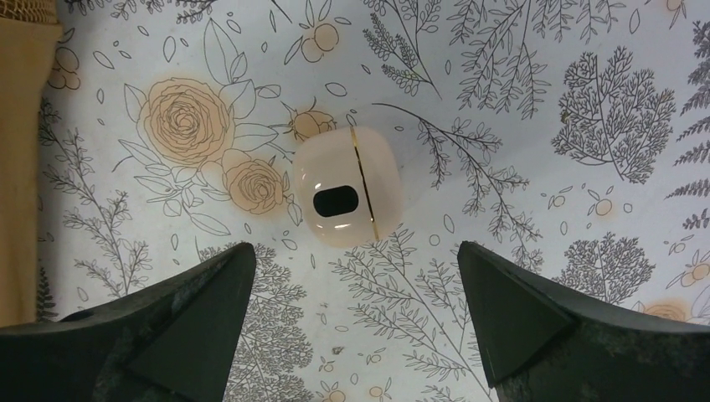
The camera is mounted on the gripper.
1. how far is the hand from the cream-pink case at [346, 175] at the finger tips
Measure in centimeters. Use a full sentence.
The Euclidean distance from the gripper fingertips to the cream-pink case is 3.1 cm.
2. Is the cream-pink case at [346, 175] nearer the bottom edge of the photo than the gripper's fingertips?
No.
